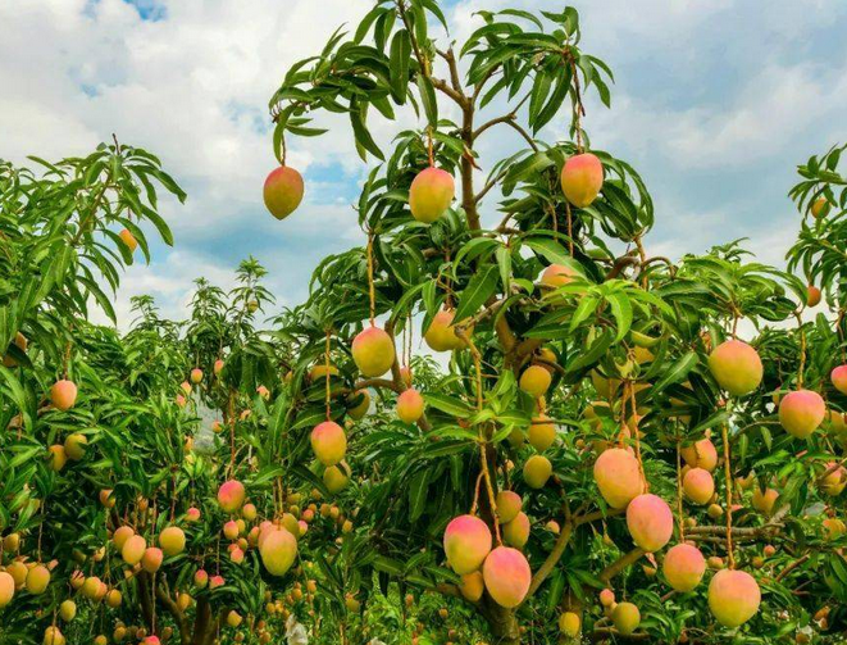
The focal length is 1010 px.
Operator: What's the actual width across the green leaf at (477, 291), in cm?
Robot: About 4.4 cm.
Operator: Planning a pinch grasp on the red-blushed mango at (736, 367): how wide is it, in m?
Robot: About 0.096 m.
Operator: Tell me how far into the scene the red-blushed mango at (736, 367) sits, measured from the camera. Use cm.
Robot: About 196.6 cm.
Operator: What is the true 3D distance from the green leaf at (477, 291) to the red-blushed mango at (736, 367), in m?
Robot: About 0.543 m.
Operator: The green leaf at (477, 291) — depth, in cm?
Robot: About 184.6 cm.
